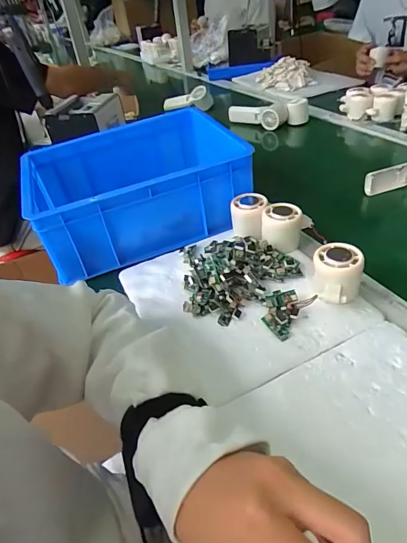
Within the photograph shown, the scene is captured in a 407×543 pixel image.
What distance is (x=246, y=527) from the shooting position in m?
0.194

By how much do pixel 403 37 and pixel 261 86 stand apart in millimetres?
489

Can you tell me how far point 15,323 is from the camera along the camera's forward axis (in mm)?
295

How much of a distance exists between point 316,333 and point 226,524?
10.41 inches

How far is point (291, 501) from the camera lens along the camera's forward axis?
202 mm

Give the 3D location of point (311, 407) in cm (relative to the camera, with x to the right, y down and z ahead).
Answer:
(10.4, 13.1, 36.4)

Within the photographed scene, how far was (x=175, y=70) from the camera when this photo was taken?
1739 mm

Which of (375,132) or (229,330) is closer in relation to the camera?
(229,330)

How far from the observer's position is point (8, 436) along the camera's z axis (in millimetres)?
265

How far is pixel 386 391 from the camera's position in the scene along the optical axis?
366 mm

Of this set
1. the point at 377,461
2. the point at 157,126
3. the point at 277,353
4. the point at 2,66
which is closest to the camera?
the point at 377,461

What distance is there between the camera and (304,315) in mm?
450

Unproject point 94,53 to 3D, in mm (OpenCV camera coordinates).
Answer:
(-712, -1425, 2469)

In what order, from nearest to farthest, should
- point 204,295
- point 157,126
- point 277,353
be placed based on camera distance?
point 277,353
point 204,295
point 157,126

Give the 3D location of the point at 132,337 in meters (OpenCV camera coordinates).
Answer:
(-0.065, 0.060, 0.342)

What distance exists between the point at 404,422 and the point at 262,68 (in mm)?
1374

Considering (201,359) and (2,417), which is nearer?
(2,417)

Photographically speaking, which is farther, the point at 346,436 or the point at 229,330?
the point at 229,330

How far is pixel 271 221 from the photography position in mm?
542

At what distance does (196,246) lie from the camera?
0.577 m

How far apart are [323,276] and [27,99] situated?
0.848 meters

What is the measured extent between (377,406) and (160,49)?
1.992 m

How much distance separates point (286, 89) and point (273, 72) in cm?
13.3
